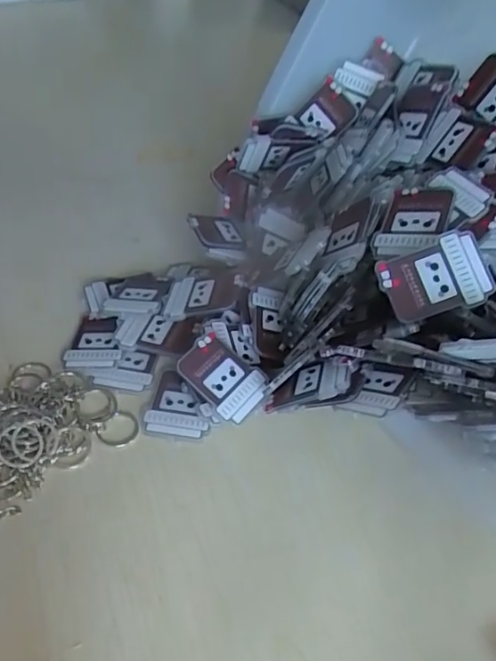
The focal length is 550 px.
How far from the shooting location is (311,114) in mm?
402

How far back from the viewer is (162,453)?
0.310m

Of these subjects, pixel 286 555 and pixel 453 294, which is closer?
pixel 286 555

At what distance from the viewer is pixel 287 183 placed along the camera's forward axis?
39.8 centimetres

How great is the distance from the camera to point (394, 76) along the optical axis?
0.411 m

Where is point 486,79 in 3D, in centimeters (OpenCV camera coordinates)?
(15.0, -15.7, 36.9)

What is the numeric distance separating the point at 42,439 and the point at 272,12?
2.767 feet

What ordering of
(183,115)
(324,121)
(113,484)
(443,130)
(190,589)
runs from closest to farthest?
(190,589)
(113,484)
(443,130)
(324,121)
(183,115)

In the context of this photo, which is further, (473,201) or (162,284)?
(162,284)

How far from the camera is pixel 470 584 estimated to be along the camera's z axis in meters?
0.258

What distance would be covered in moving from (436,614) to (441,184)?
23.5cm

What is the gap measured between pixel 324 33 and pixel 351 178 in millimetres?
101

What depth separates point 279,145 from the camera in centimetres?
39.1

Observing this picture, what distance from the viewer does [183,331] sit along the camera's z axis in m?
0.359

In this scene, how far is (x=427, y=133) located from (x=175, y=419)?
0.799ft

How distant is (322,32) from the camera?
0.393 meters

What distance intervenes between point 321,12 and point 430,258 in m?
0.196

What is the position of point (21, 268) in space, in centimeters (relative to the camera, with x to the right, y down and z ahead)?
(-26.7, -7.2, 64.4)

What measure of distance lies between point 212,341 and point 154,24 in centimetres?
78.0

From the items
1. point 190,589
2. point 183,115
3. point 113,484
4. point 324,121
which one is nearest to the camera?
point 190,589

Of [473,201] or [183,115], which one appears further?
[183,115]

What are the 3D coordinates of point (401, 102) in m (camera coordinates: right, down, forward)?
(0.103, -0.153, 0.392)

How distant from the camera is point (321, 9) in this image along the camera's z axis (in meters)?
0.381
